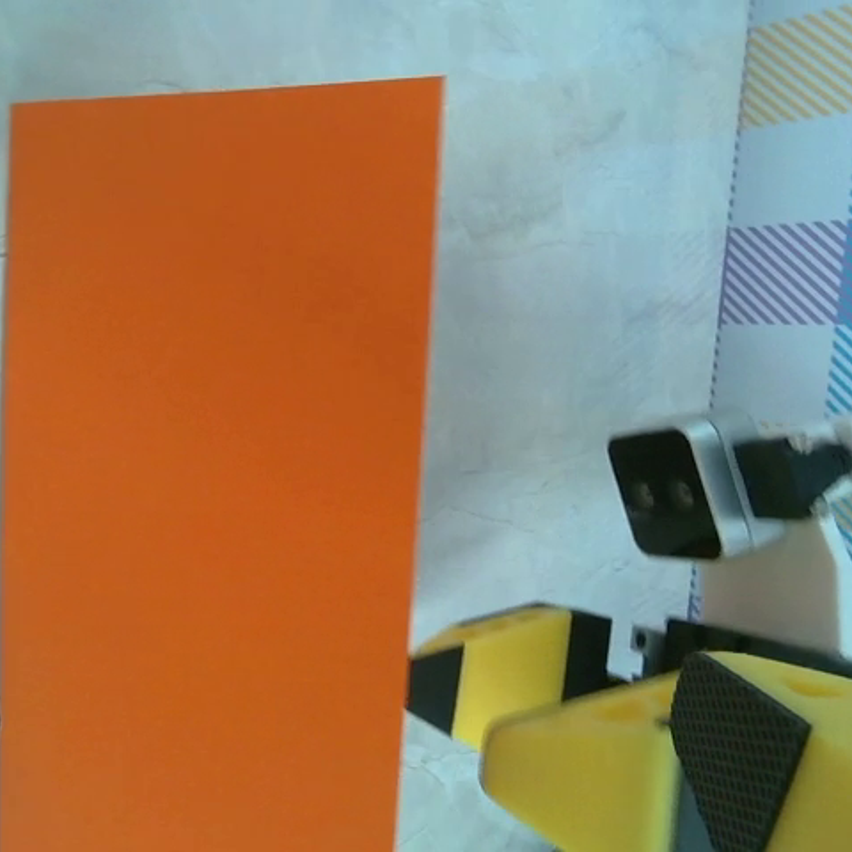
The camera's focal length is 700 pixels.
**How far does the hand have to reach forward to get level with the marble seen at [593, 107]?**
34.6 cm

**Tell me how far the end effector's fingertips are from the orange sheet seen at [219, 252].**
9.3 cm

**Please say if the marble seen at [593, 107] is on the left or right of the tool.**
Right

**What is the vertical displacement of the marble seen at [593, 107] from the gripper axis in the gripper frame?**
Up: 6.4 cm

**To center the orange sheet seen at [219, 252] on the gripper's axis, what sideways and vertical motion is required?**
Left: 2.3 cm; up: 4.1 cm

